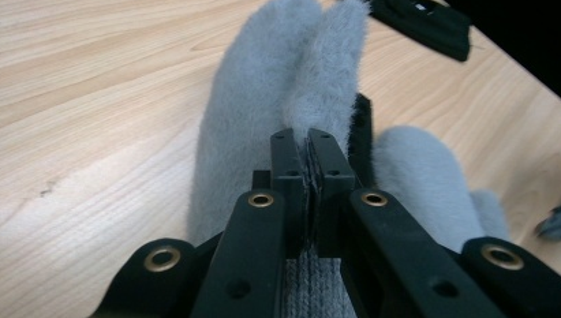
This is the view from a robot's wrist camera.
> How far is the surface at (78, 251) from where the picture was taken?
It's 17.0 centimeters away.
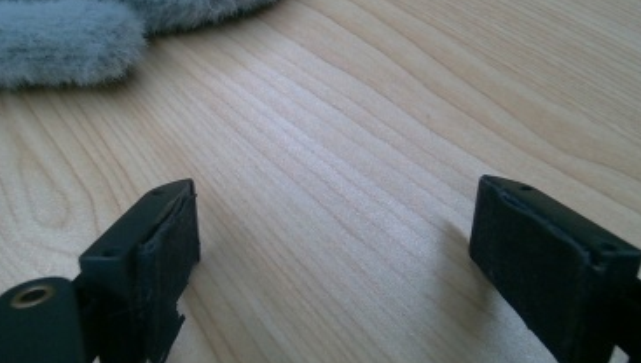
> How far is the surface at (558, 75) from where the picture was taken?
It's 14.0 centimeters away.
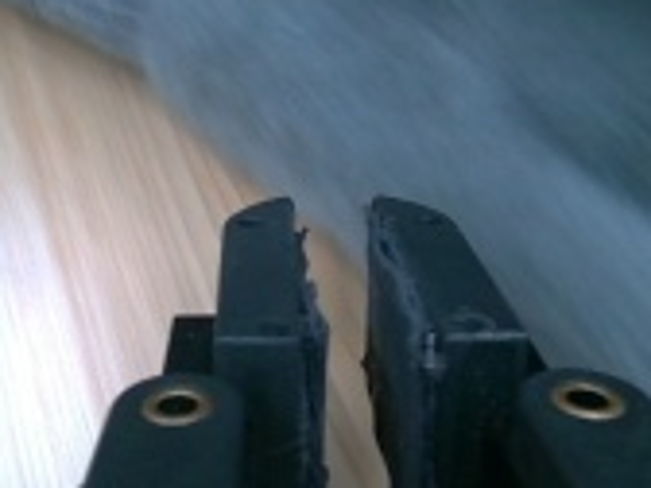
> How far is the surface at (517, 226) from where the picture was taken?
It's 11.9 centimeters away.
